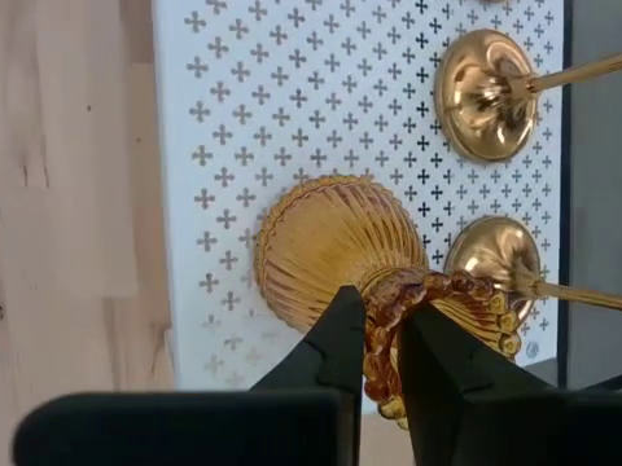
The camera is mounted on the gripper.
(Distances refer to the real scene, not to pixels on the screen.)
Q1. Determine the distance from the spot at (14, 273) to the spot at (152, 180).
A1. 92mm

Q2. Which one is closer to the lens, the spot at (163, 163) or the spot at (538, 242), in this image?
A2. the spot at (163, 163)

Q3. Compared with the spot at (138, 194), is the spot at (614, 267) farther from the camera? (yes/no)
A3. yes

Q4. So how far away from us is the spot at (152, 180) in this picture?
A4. 274mm

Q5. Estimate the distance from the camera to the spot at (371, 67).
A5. 172mm

